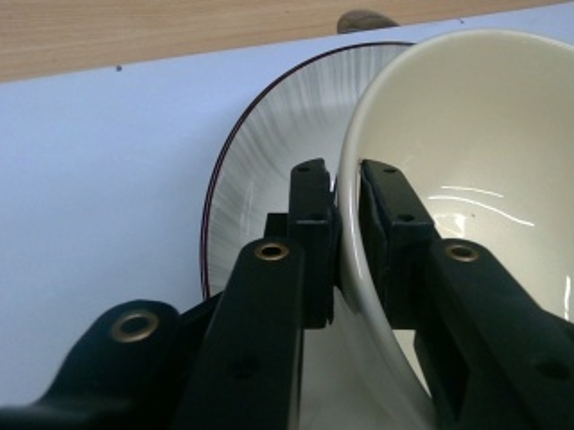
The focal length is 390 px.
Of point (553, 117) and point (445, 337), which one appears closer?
point (445, 337)

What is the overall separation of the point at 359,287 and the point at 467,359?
2.8cm

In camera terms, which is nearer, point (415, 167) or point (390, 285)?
point (390, 285)

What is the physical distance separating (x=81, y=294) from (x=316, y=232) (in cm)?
8.8

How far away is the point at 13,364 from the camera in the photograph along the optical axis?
11.6 cm

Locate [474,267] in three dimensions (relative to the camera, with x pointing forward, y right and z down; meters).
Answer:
(0.063, 0.032, 0.009)

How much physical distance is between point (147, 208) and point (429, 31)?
189 mm

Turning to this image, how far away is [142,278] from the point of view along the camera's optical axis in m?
0.132

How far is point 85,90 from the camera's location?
161 millimetres

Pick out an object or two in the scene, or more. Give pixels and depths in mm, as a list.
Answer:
- ceramic (348, 242): 84 mm

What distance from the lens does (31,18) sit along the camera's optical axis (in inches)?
7.78

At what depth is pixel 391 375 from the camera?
0.071 meters

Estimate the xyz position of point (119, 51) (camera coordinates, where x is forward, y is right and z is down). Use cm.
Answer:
(19.8, -8.3, -8.1)

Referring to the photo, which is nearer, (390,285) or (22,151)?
(390,285)

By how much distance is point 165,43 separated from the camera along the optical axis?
0.676ft

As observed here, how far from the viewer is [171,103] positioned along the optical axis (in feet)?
0.543

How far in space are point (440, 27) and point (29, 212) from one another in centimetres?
23.0

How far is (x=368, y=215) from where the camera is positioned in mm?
88
